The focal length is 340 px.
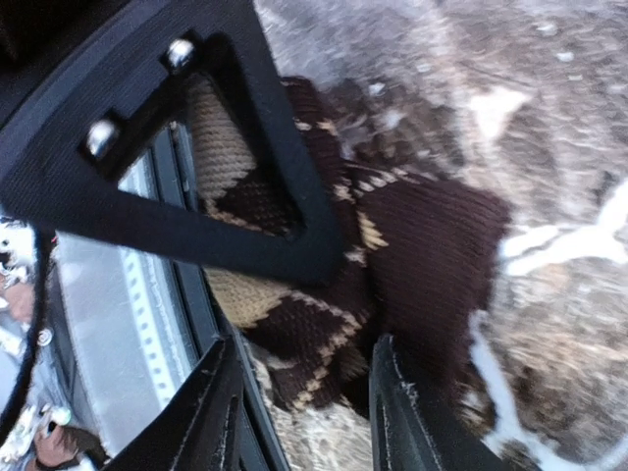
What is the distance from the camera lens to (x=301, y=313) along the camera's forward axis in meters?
0.08

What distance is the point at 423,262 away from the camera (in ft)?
0.28

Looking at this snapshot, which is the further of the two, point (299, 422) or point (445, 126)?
point (299, 422)

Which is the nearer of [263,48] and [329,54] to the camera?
[263,48]

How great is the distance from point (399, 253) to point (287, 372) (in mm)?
43

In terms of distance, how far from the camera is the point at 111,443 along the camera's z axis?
38.4cm

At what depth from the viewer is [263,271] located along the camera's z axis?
0.07m

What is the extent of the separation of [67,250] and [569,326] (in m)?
0.56

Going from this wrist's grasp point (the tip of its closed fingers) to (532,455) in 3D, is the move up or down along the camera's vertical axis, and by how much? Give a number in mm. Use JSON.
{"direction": "down", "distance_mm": 30}

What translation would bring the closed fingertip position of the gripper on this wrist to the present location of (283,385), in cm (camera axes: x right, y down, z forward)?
(-0.7, 0.8, 0.0)

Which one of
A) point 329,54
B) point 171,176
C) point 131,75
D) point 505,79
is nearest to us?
point 131,75

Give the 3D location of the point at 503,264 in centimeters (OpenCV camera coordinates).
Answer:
(4.9, 0.7, 7.3)

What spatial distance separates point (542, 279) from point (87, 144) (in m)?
0.10

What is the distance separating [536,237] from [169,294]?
18.1 cm

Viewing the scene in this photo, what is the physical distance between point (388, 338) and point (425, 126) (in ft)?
0.18

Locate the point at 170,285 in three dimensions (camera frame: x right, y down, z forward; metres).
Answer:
(-0.078, 0.028, 0.184)

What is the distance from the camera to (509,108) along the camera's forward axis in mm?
68

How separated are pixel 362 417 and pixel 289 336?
0.05 metres

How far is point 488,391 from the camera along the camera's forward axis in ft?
0.24

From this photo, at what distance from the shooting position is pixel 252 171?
0.241 ft

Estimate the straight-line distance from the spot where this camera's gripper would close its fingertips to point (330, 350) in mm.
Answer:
7

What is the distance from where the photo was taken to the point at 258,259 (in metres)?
0.07

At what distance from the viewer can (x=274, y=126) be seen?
0.227ft

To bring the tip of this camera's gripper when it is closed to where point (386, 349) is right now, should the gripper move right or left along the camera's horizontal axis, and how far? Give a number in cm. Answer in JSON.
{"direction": "right", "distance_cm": 1.8}

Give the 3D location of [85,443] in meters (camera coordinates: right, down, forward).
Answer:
(-0.577, 0.546, 0.644)

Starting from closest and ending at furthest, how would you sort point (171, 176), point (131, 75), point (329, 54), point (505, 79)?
point (131, 75) → point (505, 79) → point (329, 54) → point (171, 176)

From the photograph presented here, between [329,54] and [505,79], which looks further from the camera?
[329,54]
